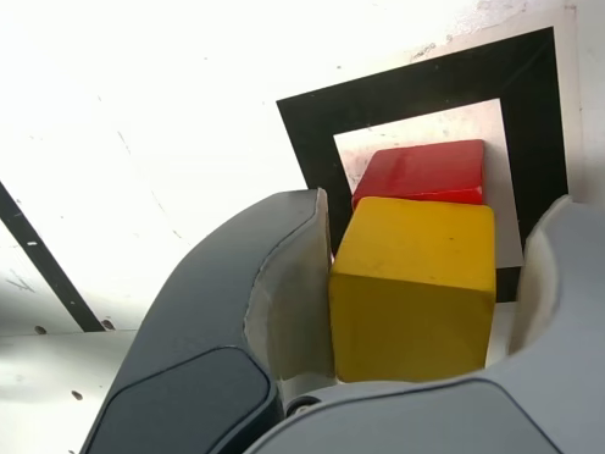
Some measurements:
closest to cam between the red cube at (425, 170) and the thin black strip at (10, 221)?
the red cube
closest to cam between the yellow cube at (411, 292) and the surface at (465, 190)?
the yellow cube at (411, 292)
closest to cam between the surface at (412, 83) and the surface at (40, 197)?
the surface at (412, 83)
closest to cam between the surface at (228, 45) and the surface at (411, 327)?
the surface at (411, 327)
closest to cam between the surface at (248, 70) and the surface at (410, 343)?
the surface at (410, 343)
How distant is the surface at (228, 45) from the red cube at (425, 170)? (Unit: centimetres)
8.7 centimetres
